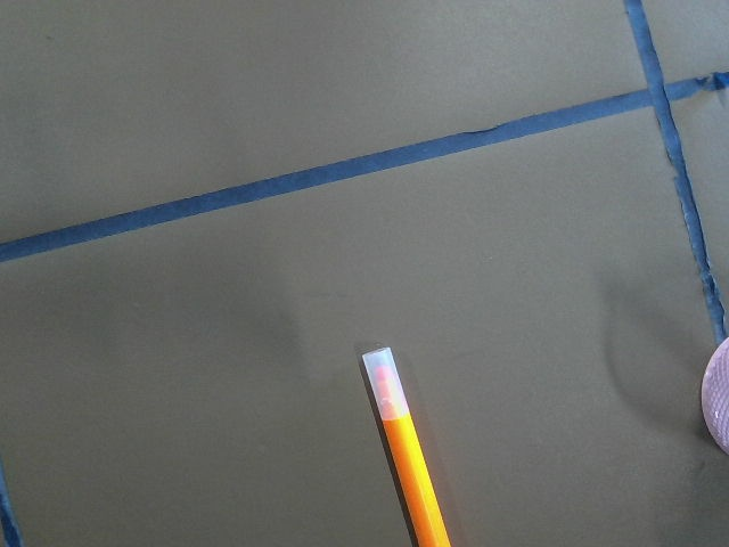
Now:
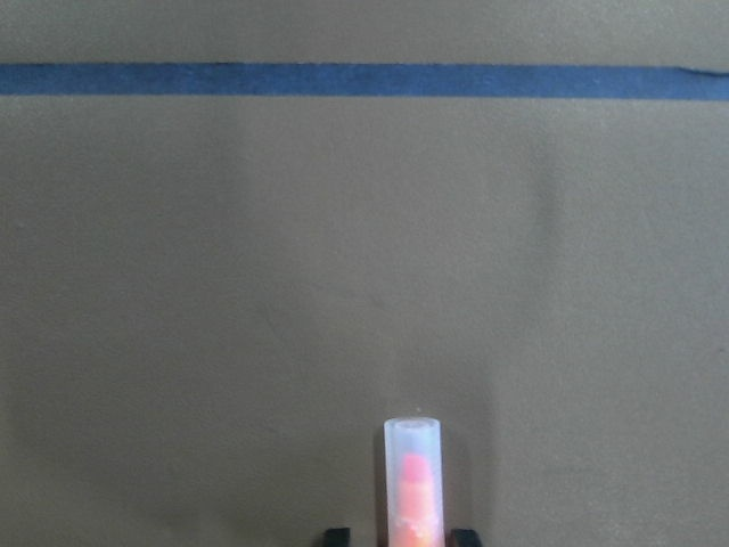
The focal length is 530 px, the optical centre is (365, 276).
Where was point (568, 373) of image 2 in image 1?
[449, 305]
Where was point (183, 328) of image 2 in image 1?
[242, 336]
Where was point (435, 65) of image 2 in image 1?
[339, 162]
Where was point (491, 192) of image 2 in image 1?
[385, 222]
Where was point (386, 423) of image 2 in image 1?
[363, 355]
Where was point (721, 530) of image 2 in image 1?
[546, 363]
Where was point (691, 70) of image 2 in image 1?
[472, 132]
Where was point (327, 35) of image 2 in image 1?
[277, 160]
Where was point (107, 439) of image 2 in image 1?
[217, 406]
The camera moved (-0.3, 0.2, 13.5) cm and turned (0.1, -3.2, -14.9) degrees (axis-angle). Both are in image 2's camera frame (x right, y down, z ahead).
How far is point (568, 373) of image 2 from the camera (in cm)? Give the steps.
In image 1: (449, 305)
Lens distortion: small
With the camera's turn undone = (449, 305) rotated by (-0.1, 3.2, 14.9) degrees = (469, 331)
Disparity in x = 469 - 568 = -99 px
Pixels from centre = 469 - 365 = 104 px
Depth = (focal length * move right - pixels from centre * move ahead) / disparity = (530 * (-0.3) - 104 * 13.5) / (-99) = (-159 - 1404) / (-99) = -1563 / (-99) = 15.8 cm
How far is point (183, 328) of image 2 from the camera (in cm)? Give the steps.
In image 1: (242, 336)
Lens distortion: small
With the camera's turn undone = (242, 336) rotated by (-0.1, 3.2, 14.9) degrees = (261, 307)
Disparity in x = 261 - 183 = 78 px
Pixels from centre = 261 - 365 = -104 px
Depth = (focal length * move right - pixels from centre * move ahead) / disparity = (530 * (-0.3) - (-104) * 13.5) / 78 = (-159 - (-1404)) / 78 = 1245 / 78 = 16.0 cm
